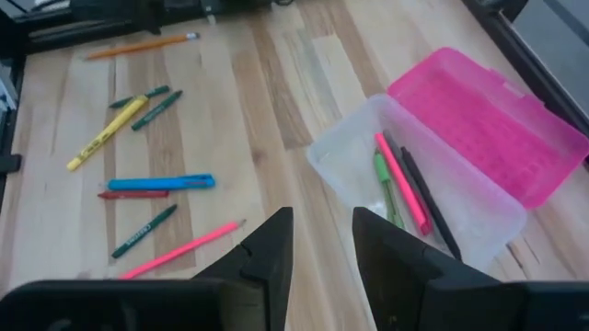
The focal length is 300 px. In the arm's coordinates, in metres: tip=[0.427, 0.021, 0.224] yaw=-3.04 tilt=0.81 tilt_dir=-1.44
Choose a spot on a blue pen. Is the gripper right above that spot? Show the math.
Blue pen: pixel (195, 180)
Where the gripper would land: (311, 280)
Error right in the picture ≈ -0.140 m
Error up in the picture ≈ 0.116 m
Picture right, in the arm's axes = (cos(yaw), sin(yaw)) = (cos(-3.04), sin(-3.04)) = (-0.995, -0.101)
Picture up, in the arm's axes = (-sin(yaw), cos(yaw)) = (0.101, -0.995)
Move = error right × picture right + error up × picture up = -0.140 × (-0.995, -0.101) + 0.116 × (0.101, -0.995) = (0.151, -0.101) m
Goal = tip + move = (0.427, 0.021) + (0.151, -0.101) = (0.578, -0.080) m
Distance to move = √(0.151² + (-0.101)²) = 0.182 m
Lined up (within 0.02 m)? 0.182 ≥ 0.02, so no
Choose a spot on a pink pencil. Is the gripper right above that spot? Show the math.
Pink pencil: pixel (232, 226)
Where the gripper would land: (311, 280)
Error right in the picture ≈ -0.091 m
Error up in the picture ≈ 0.060 m
Picture right, in the arm's axes = (cos(yaw), sin(yaw)) = (cos(-3.04), sin(-3.04)) = (-0.995, -0.101)
Picture up, in the arm's axes = (-sin(yaw), cos(yaw)) = (0.101, -0.995)
Move = error right × picture right + error up × picture up = -0.091 × (-0.995, -0.101) + 0.060 × (0.101, -0.995) = (0.097, -0.051) m
Goal = tip + move = (0.427, 0.021) + (0.097, -0.051) = (0.524, -0.030) m
Distance to move = √(0.097² + (-0.051)²) = 0.110 m
Lined up (within 0.02 m)? 0.110 ≥ 0.02, so no
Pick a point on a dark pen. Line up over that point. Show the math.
Dark pen: pixel (411, 165)
Where the gripper would land: (311, 280)
Error right in the picture ≈ 0.124 m
Error up in the picture ≈ 0.129 m
Picture right, in the arm's axes = (cos(yaw), sin(yaw)) = (cos(-3.04), sin(-3.04)) = (-0.995, -0.101)
Picture up, in the arm's axes = (-sin(yaw), cos(yaw)) = (0.101, -0.995)
Move = error right × picture right + error up × picture up = 0.124 × (-0.995, -0.101) + 0.129 × (0.101, -0.995) = (-0.110, -0.141) m
Goal = tip + move = (0.427, 0.021) + (-0.110, -0.141) = (0.317, -0.120) m
Distance to move = √((-0.110)² + (-0.141)²) = 0.179 m
Already lined up (within 0.02 m)? 0.179 ≥ 0.02, so no
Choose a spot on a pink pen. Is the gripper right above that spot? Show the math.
Pink pen: pixel (424, 224)
Where the gripper would land: (311, 280)
Error right in the picture ≈ 0.125 m
Error up in the picture ≈ 0.057 m
Picture right, in the arm's axes = (cos(yaw), sin(yaw)) = (cos(-3.04), sin(-3.04)) = (-0.995, -0.101)
Picture up, in the arm's axes = (-sin(yaw), cos(yaw)) = (0.101, -0.995)
Move = error right × picture right + error up × picture up = 0.125 × (-0.995, -0.101) + 0.057 × (0.101, -0.995) = (-0.119, -0.069) m
Goal = tip + move = (0.427, 0.021) + (-0.119, -0.069) = (0.308, -0.048) m
Distance to move = √((-0.119)² + (-0.069)²) = 0.138 m
Lined up (within 0.02 m)? 0.138 ≥ 0.02, so no
